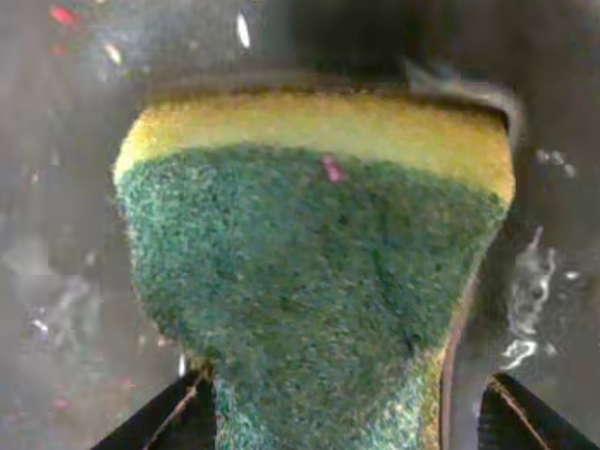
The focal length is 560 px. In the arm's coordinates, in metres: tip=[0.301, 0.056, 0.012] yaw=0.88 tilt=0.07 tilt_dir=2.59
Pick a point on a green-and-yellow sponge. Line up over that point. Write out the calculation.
Green-and-yellow sponge: pixel (317, 285)
Going straight down, the gripper lands at: (344, 401)
Offset right in the picture ≈ -0.004 m
Offset up in the picture ≈ 0.022 m
Picture right, in the arm's axes = (cos(yaw), sin(yaw)) = (cos(0.88), sin(0.88)) = (0.637, 0.771)
Picture up, in the arm's axes = (-sin(yaw), cos(yaw)) = (-0.771, 0.637)
Move = offset right * picture right + offset up * picture up = -0.004 * (0.637, 0.771) + 0.022 * (-0.771, 0.637) = (-0.020, 0.011) m
Target = tip + move = (0.301, 0.056) + (-0.020, 0.011) = (0.281, 0.067) m
Distance to move = sqrt((-0.020)^2 + 0.011^2) = 0.023 m
Lined up already (within 0.02 m)? 0.023 >= 0.02, so no
